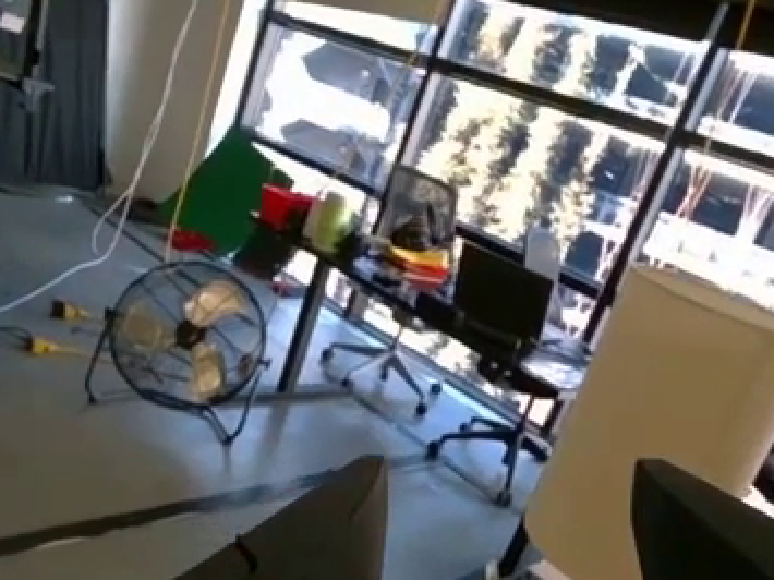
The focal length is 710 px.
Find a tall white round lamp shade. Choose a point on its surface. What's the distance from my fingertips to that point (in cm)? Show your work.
Where the fingertips would meet: at (508, 487), depth: about 11.0 cm
Tall white round lamp shade: at (705, 360), depth: about 49.3 cm
Ahead = object depth - fingertip depth = 49.3 - 11.0 = 38.3 cm
Right of the fingertips: about 17.4 cm
Down from the fingertips: about -2.2 cm
Distance = sqrt(ahead^2 + right^2 + down^2) = sqrt(38.3^2 + 17.4^2 + (-2.2)^2) = 42.1 cm
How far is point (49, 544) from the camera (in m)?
1.833
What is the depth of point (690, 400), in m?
0.504
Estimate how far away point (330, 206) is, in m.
2.620
